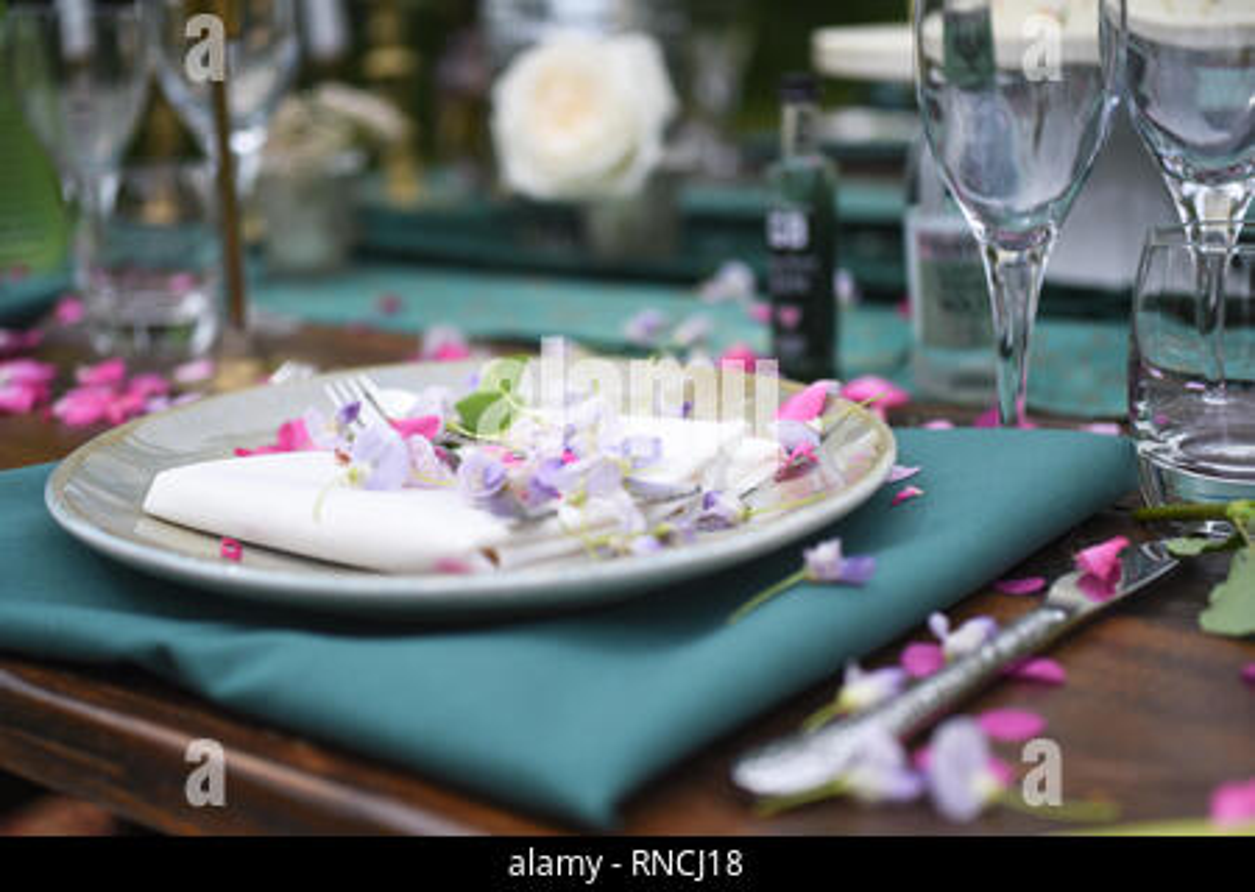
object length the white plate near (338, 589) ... 235 millimetres.
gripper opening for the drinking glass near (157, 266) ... 63 millimetres.
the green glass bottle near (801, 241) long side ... 126 millimetres.
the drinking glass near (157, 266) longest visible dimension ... 101 millimetres.
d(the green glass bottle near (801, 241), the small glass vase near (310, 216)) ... 438 millimetres.
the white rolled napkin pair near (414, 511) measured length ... 184 millimetres.
